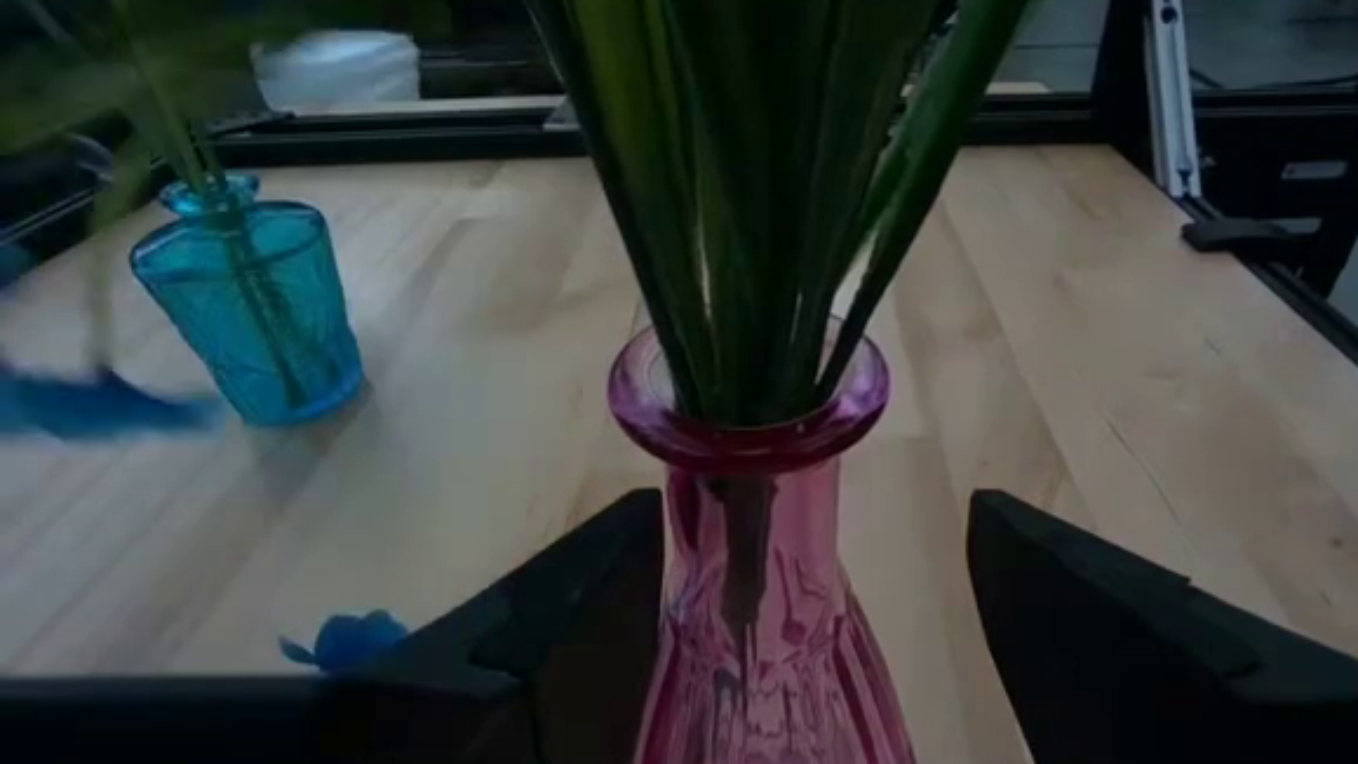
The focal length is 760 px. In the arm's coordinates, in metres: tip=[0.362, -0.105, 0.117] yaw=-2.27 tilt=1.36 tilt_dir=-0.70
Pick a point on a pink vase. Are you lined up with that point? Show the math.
Pink vase: pixel (753, 602)
Where the gripper would land, going straight down: (827, 529)
Offset right in the picture ≈ -0.010 m
Offset up in the picture ≈ -0.006 m
Picture right, in the arm's axes = (cos(yaw), sin(yaw)) = (cos(-2.27), sin(-2.27)) = (-0.644, -0.765)
Picture up, in the arm's axes = (-sin(yaw), cos(yaw)) = (0.765, -0.644)
Move = offset right × picture right + offset up × picture up = -0.010 × (-0.644, -0.765) + (-0.006) × (0.765, -0.644) = (0.002, 0.012) m
Goal = tip + move = (0.362, -0.105) + (0.002, 0.012) = (0.364, -0.093) m
Length of the move = √(0.002² + 0.012²) = 0.012 m
Lined up (within 0.02 m)? 0.012 < 0.02, so yes
